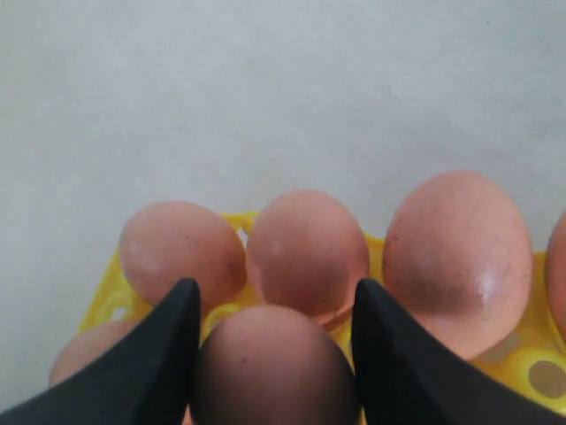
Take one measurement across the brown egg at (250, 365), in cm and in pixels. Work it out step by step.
Physical size: about 3.5 cm
Edges: (198, 365), (348, 365)
Size in the image = 348 - 198 = 150 px
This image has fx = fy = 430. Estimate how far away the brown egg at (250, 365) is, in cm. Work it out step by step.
Distance = focal length * physical size / size in the image = 430 * 3.5 / 150 = 10.0 cm
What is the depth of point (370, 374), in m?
0.105
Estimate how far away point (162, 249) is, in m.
0.153
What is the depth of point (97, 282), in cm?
24.6
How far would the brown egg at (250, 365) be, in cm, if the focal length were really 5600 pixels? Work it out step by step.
Distance = focal length * physical size / size in the image = 5600 * 3.5 / 150 = 130.7 cm
